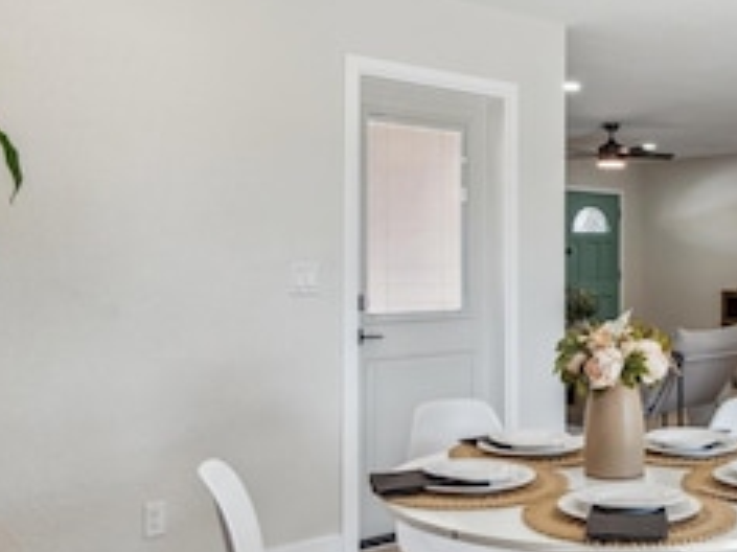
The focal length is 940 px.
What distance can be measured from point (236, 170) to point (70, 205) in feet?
1.92

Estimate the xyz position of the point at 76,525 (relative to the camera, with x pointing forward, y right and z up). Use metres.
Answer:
(3.49, -0.91, -0.83)

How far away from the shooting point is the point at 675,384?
593cm

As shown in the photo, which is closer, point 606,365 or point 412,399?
point 606,365

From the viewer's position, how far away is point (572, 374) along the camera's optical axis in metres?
2.09

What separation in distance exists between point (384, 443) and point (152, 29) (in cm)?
191

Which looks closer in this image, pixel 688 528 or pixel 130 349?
pixel 688 528

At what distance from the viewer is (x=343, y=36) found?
3.99 m

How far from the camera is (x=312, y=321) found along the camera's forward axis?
3.92 meters

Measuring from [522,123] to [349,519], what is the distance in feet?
6.44

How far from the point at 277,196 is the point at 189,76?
1.76 feet

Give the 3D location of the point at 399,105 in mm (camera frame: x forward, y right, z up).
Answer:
(4207, 162, 754)

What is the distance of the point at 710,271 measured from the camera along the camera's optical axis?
1016 centimetres

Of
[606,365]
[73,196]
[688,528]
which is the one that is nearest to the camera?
[688,528]

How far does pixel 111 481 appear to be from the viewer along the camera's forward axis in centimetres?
355

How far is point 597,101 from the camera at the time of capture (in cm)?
687

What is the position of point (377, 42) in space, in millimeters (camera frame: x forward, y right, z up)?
(4078, 65, 996)

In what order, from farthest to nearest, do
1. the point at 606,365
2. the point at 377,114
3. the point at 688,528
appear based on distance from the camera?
the point at 377,114 → the point at 606,365 → the point at 688,528

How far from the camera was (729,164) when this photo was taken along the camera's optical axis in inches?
394

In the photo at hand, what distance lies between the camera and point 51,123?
342 cm

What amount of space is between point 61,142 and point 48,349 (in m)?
0.68

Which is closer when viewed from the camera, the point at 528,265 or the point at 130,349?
the point at 130,349

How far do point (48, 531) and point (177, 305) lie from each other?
83 centimetres
